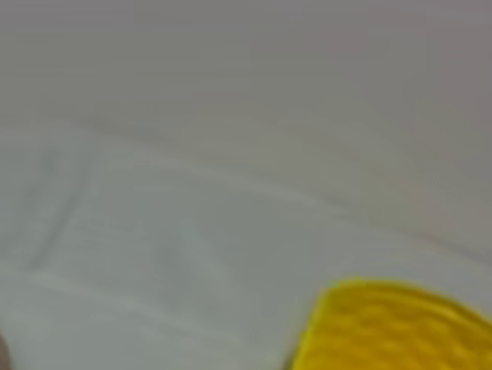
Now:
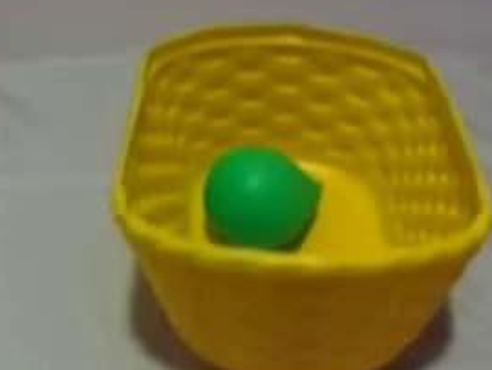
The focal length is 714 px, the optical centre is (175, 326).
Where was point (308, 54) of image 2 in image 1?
[457, 327]
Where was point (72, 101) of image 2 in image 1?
[235, 241]
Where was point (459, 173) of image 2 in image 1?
out of view
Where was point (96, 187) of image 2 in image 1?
[232, 359]
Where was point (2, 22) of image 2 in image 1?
[195, 126]
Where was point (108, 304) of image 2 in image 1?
out of view
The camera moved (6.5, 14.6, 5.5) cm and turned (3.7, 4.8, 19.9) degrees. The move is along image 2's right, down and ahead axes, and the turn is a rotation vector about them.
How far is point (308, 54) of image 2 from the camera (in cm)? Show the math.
Same point in image 1: (457, 327)
Lens distortion: too large to triangulate
Estimated depth ≈ 42.6 cm
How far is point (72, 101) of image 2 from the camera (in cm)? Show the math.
Same point in image 1: (235, 241)
Lens distortion: too large to triangulate
Estimated depth ≈ 56.2 cm
